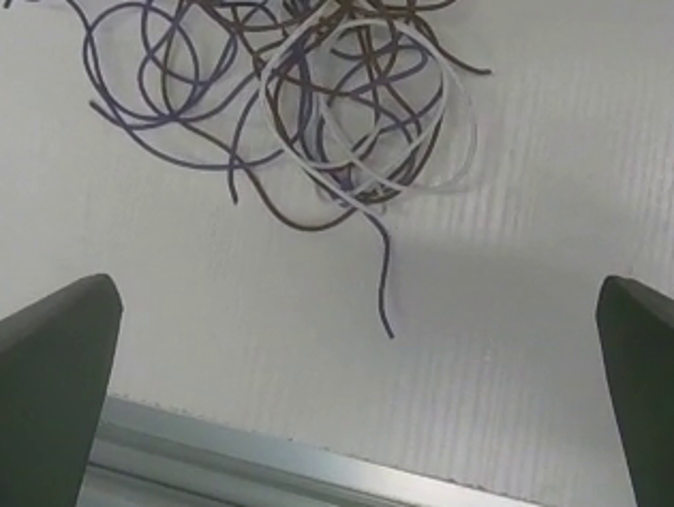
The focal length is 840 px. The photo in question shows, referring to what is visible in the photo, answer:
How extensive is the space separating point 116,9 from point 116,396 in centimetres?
15.6

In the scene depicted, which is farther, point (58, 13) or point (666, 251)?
point (58, 13)

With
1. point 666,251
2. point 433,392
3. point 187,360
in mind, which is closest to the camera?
point 666,251

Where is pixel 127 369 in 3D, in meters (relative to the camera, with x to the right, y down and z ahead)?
(-0.083, 0.045, 0.341)

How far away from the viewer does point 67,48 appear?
1.111ft

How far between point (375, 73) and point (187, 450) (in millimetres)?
166

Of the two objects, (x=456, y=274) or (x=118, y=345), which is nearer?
(x=456, y=274)

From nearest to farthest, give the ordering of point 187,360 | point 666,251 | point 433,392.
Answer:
point 666,251 → point 433,392 → point 187,360

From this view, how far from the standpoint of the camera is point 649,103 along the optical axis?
0.287m

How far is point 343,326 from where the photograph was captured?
318mm

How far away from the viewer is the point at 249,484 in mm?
333

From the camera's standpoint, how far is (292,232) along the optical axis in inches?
12.63

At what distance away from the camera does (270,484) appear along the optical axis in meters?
0.331

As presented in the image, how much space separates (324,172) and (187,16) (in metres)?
0.084

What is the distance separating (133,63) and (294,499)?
18.3cm

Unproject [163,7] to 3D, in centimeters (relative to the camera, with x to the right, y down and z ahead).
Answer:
(-6.8, -9.8, 32.8)

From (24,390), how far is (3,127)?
0.263 meters

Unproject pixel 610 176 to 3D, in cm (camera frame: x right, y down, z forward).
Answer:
(9.7, -2.8, 29.1)

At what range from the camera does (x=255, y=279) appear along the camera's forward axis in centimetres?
32.5

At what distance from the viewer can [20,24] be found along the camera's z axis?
0.343 m

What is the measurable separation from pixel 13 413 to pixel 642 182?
23.8 cm

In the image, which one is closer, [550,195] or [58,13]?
[550,195]

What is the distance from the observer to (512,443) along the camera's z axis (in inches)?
12.04
